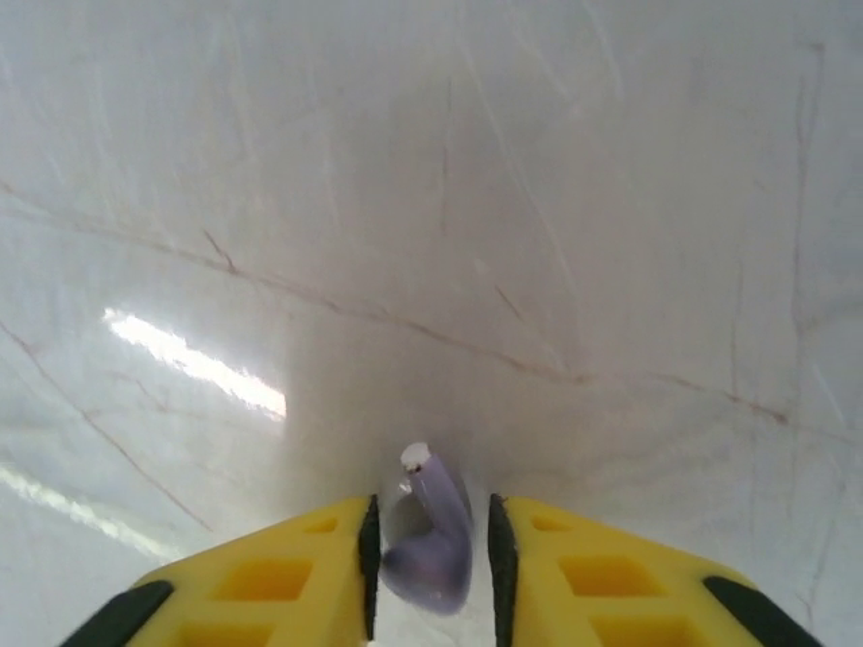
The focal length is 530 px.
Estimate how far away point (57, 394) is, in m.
0.092
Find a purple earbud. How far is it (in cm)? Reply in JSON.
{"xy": [426, 566], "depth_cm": 9.1}
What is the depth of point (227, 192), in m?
0.081
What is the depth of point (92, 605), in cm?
10.6
